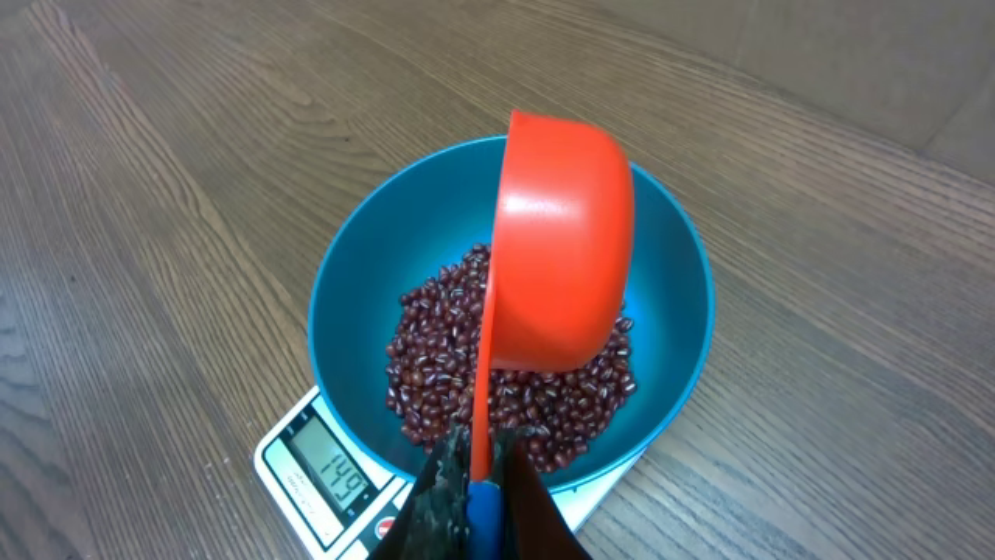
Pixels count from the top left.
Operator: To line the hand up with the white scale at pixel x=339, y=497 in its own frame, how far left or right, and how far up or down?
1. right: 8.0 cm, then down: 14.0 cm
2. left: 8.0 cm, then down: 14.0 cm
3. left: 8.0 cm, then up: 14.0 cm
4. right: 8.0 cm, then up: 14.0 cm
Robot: 2
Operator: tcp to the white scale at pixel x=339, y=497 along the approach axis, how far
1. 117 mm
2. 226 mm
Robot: 1
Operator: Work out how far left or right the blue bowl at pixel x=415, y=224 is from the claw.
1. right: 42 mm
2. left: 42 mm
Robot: 2
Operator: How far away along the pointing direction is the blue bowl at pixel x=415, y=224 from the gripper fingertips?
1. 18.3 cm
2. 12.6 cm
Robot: 1
